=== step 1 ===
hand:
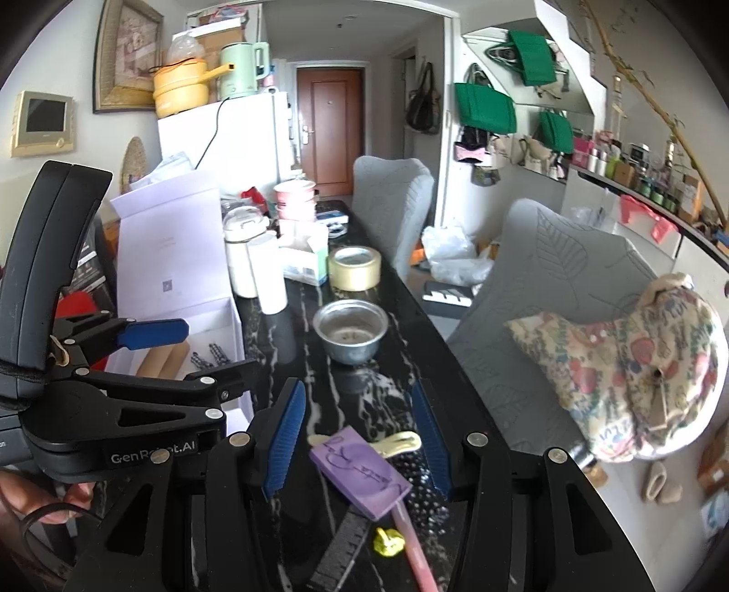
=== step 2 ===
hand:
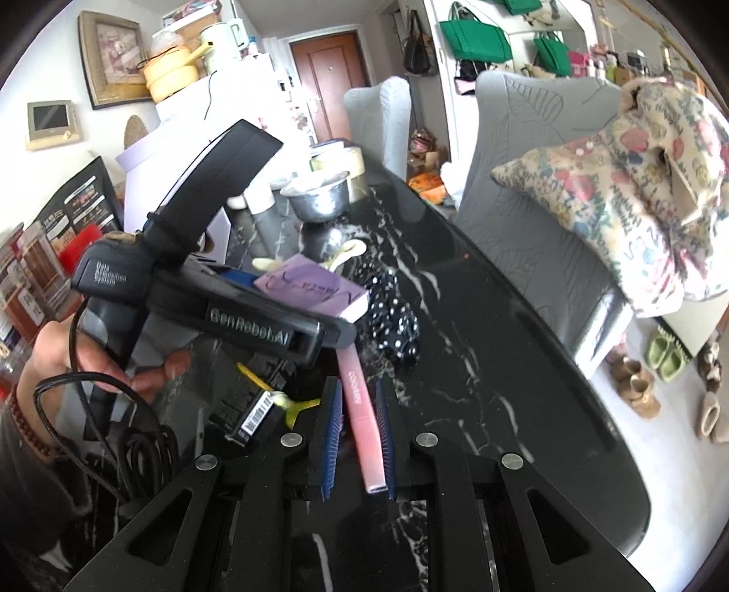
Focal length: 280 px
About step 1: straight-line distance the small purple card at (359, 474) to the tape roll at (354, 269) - 14.0 inches
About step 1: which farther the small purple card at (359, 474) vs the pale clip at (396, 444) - The pale clip
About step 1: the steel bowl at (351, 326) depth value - 16.7 inches
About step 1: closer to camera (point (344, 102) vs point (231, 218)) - Point (231, 218)
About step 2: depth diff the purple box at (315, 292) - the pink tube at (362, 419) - 2.2 inches
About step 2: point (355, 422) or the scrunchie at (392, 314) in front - Point (355, 422)
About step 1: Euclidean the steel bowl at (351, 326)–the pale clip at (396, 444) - 8.2 inches
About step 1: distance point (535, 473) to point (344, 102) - 160.4 inches
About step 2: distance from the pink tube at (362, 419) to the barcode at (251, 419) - 2.8 inches
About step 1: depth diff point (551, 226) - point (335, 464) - 7.0 inches
